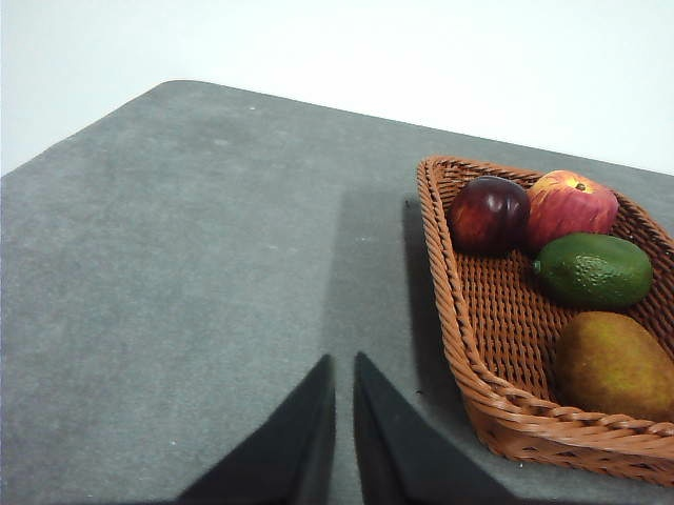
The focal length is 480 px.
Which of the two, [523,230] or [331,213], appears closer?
[523,230]

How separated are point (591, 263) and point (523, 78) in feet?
1.407

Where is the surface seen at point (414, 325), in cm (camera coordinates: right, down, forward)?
(4.7, 4.9, 32.1)

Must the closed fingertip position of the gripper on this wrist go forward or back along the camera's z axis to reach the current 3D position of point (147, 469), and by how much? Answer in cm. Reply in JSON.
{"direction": "forward", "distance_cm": 8.5}

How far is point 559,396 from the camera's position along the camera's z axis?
0.914 ft

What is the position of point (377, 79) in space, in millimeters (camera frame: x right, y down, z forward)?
(46, -247, 680)

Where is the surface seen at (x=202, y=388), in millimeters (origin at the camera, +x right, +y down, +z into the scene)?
(-74, 70, 248)

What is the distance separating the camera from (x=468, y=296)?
13.62 inches

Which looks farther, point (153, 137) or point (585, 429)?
point (153, 137)

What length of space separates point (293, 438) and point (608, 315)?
250mm

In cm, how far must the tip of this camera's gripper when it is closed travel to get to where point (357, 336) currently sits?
18.2

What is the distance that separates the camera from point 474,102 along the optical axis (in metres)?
0.691

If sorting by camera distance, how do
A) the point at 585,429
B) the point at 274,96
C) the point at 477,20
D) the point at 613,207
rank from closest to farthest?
the point at 585,429, the point at 613,207, the point at 477,20, the point at 274,96

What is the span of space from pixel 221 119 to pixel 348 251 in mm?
302

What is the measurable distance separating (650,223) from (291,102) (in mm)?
489

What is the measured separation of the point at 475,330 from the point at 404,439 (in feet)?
0.806

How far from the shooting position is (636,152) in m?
0.721

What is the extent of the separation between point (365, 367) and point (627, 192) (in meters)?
0.642

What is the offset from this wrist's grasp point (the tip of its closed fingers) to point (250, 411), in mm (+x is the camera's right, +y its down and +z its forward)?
(-49, 51, 119)

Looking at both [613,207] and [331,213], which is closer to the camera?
[613,207]

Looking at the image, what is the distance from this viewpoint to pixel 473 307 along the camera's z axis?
336mm

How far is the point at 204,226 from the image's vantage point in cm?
37.7

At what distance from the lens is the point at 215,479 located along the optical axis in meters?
0.072

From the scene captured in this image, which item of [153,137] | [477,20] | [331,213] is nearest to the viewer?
[331,213]

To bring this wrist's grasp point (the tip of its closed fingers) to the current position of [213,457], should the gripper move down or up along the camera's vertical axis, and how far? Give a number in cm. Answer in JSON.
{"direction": "down", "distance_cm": 6.3}

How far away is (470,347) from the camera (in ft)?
0.731

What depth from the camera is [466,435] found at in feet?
0.833
